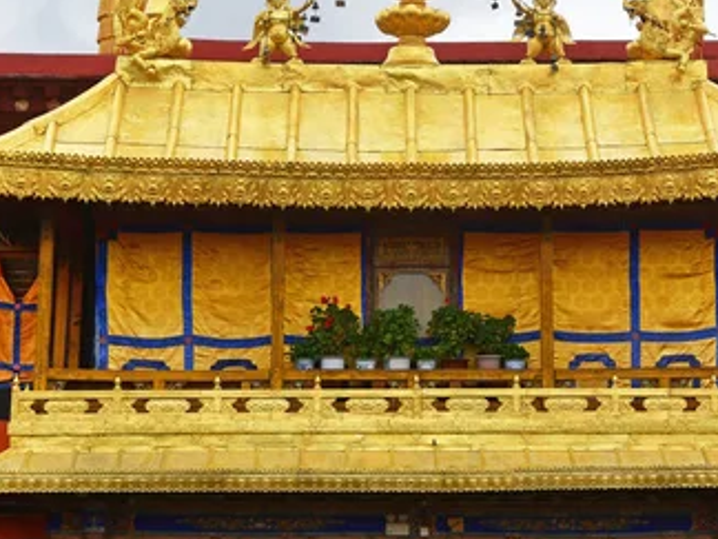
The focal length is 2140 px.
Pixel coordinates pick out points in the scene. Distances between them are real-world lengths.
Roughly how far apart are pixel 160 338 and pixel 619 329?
5.32m

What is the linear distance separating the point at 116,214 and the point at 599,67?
605 centimetres

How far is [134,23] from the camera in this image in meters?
25.7

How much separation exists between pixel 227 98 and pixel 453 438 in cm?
519

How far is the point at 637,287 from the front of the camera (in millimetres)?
24864

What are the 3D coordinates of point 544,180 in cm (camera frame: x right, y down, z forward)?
(206, -99, 2383)

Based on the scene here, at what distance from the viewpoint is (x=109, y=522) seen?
23.6m

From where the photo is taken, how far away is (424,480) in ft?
73.9

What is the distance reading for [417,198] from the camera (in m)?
23.9

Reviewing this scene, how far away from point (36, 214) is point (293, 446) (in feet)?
13.7

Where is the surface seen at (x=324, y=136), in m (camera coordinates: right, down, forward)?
(-0.40, -1.55, 24.96)

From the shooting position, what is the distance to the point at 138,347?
81.7 ft

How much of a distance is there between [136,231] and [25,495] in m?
3.82

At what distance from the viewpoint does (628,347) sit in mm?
24813

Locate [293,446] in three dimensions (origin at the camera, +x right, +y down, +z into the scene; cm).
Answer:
(-70, 190, 2314)

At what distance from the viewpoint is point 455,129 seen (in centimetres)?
2512

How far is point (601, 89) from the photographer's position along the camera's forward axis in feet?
83.9

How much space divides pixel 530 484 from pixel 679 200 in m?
3.70
